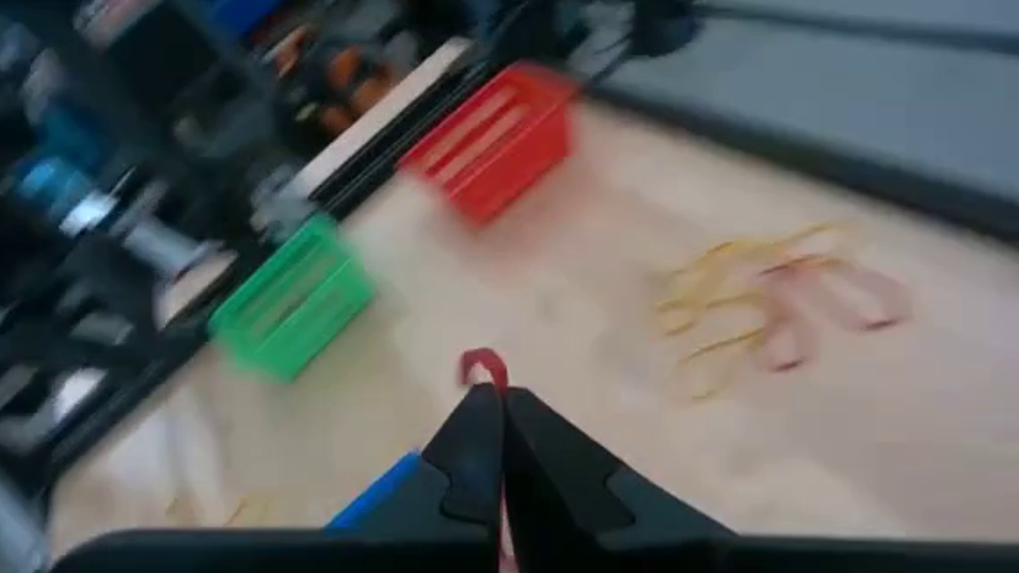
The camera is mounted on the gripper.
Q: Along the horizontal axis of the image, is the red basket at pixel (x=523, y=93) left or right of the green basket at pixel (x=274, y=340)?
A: Right
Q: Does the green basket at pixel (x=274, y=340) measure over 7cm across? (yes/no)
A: Yes
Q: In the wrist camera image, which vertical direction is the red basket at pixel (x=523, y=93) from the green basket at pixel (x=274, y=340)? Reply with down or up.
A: Up
